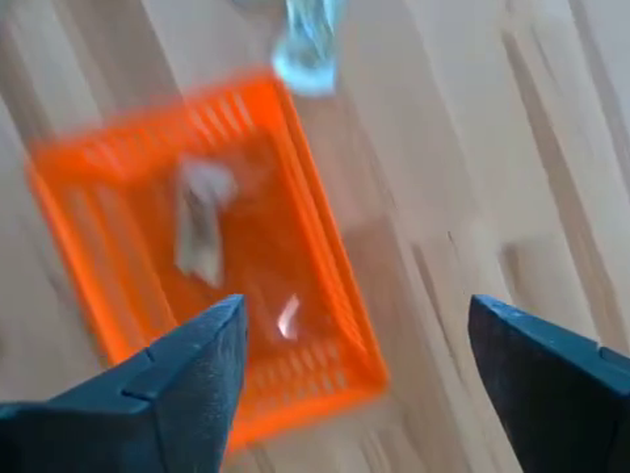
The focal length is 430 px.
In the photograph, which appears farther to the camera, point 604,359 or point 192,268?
point 192,268

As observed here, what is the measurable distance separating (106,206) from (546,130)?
24.7 centimetres

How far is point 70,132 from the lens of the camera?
231mm

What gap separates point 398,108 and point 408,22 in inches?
1.85

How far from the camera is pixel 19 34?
8.89 inches

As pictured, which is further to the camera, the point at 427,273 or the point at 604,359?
the point at 427,273

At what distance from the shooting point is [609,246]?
253 millimetres

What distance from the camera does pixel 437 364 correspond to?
25.4cm

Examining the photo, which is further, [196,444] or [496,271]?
[496,271]

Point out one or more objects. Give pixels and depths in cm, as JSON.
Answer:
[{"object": "packet", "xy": [200, 216], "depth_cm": 22.8}, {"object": "bin", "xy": [349, 348], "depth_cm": 22.7}]

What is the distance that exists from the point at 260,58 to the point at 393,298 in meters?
0.154

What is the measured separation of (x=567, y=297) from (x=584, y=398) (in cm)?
22.0

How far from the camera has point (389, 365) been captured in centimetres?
25.3

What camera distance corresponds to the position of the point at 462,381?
0.256m

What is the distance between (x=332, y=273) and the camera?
0.214 metres

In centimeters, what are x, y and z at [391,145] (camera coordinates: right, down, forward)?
(4.4, -5.2, 24.1)

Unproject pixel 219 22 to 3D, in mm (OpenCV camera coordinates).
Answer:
(-51, -115, 231)

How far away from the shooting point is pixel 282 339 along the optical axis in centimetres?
24.6
